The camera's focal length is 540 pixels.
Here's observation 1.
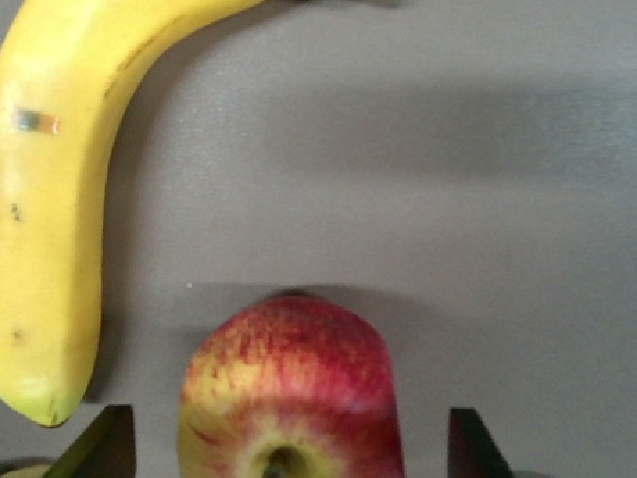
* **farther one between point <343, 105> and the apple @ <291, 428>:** point <343, 105>
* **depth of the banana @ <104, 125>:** 15.7 cm
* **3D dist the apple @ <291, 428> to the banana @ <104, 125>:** 10.0 cm
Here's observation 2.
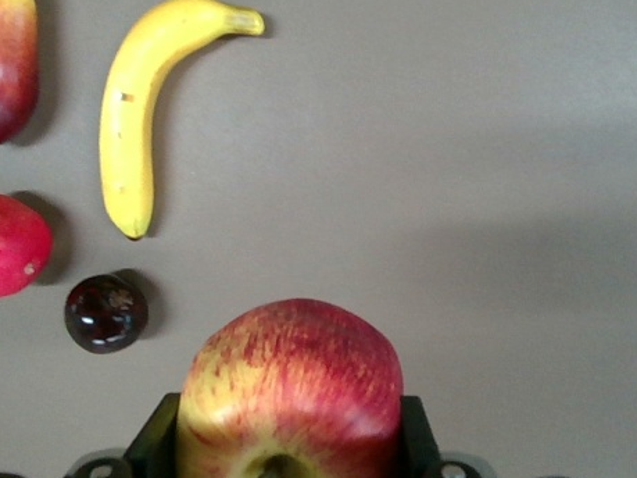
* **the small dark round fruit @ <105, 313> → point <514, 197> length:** 31.7 cm
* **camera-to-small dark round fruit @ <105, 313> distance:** 39.8 cm
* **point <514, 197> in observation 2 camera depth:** 40.5 cm
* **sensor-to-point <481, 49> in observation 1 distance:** 17.3 cm
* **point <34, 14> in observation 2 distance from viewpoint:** 38.7 cm
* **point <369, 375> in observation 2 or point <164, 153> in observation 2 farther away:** point <164, 153> in observation 2
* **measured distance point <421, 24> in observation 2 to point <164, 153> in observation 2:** 21.7 cm
